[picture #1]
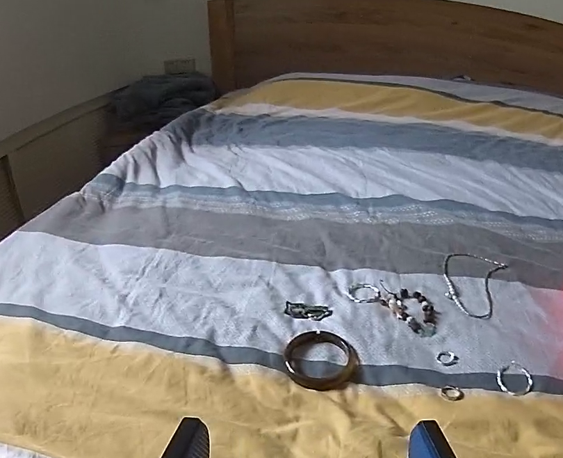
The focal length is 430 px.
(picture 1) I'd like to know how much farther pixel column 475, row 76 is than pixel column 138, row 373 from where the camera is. approximately 131.7cm
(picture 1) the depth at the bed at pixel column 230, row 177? approximately 91.3cm
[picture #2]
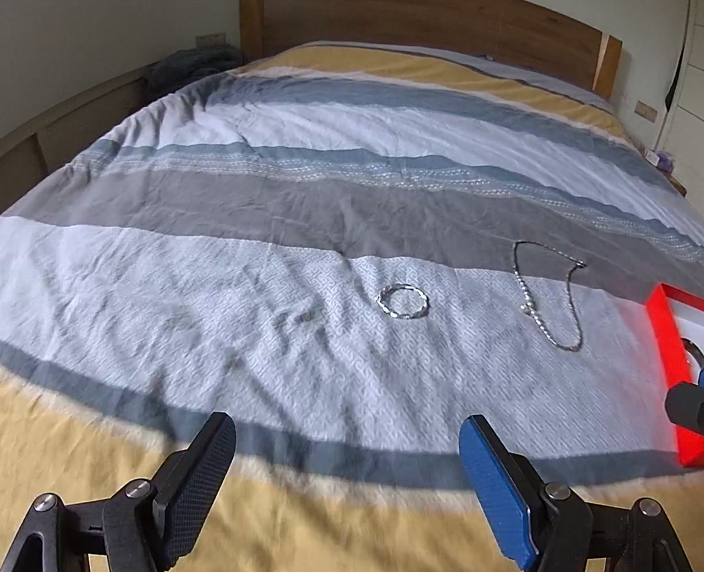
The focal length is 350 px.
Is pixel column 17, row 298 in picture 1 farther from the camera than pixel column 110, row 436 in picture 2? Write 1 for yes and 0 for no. 1
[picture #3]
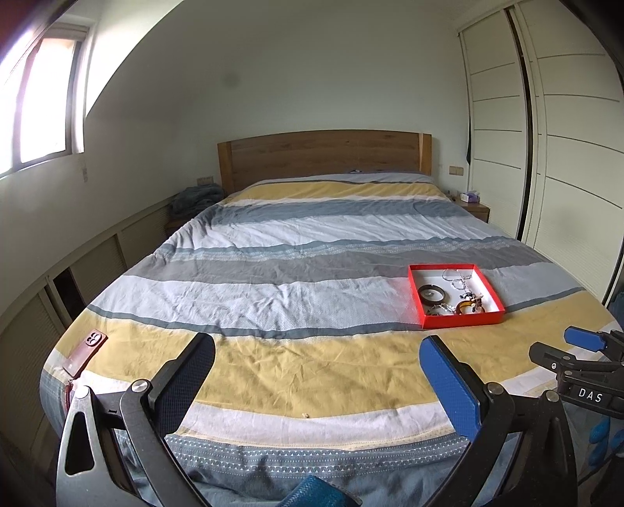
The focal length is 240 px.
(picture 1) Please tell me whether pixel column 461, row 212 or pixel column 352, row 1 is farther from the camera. pixel column 352, row 1
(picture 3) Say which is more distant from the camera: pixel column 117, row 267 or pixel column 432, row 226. pixel column 117, row 267
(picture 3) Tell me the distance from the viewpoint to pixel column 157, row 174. approximately 154.6cm
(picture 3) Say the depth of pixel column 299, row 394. approximately 33.3cm
